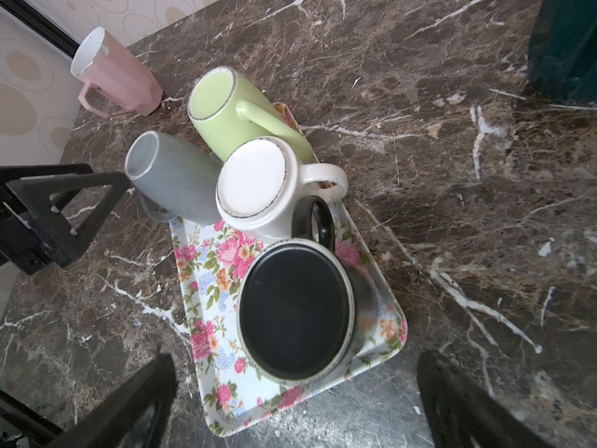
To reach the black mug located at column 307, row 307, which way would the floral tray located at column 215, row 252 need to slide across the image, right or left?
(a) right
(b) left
(a)
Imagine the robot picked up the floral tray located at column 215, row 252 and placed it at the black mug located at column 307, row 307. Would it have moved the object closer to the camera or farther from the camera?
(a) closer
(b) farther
(a)
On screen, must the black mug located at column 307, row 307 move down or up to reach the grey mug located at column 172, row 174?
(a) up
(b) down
(a)
